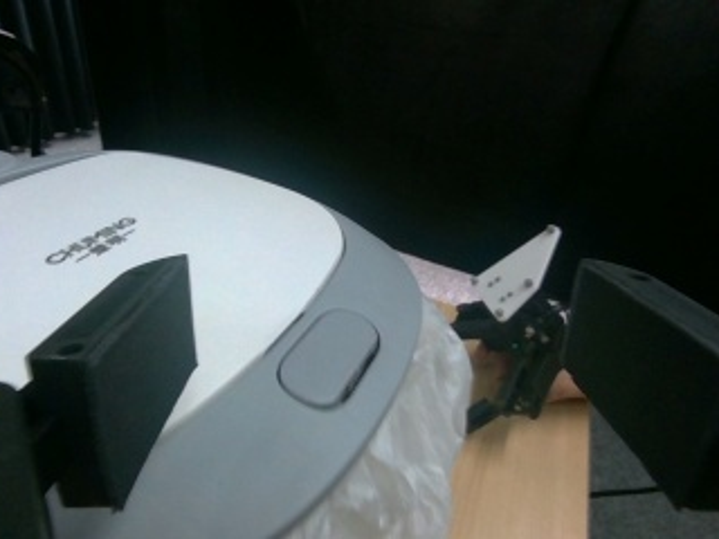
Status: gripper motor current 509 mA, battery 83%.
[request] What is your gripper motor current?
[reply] 509 mA
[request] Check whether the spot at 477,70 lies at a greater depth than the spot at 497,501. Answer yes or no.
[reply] Yes.
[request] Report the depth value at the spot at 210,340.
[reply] ~14.3 centimetres.
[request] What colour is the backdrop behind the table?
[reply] Black
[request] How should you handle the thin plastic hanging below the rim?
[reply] Grip it gently and avoid pulling hard, since thin plastic can tear.
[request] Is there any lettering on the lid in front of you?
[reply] Yes, there is lettering printed on the lid.
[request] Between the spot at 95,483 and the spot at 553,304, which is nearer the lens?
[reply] The spot at 95,483.
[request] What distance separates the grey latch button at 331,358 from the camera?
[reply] ~15.0 centimetres.
